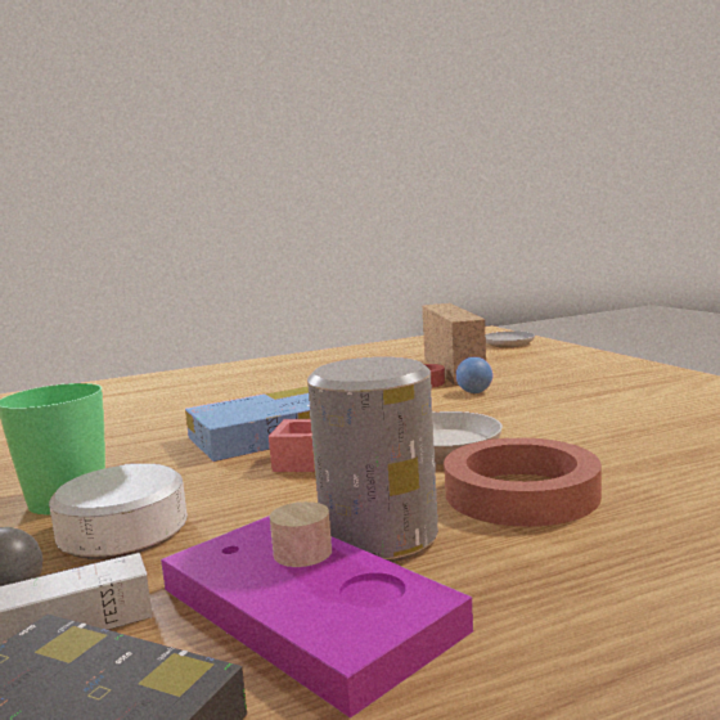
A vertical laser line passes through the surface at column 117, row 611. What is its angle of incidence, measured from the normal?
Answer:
90 degrees.
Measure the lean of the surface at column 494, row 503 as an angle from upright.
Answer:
0 degrees.
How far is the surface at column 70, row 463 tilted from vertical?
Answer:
6 degrees.
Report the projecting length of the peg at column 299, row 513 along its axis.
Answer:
0.9 inches.
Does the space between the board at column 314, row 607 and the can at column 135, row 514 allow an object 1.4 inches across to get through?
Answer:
Yes.
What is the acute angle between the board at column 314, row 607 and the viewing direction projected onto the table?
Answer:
42 degrees.
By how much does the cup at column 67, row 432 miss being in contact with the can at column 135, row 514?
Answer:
0.8 inches.
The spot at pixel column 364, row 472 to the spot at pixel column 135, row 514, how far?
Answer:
6.0 inches.
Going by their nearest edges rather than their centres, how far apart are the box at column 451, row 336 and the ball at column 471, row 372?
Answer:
0.8 inches.
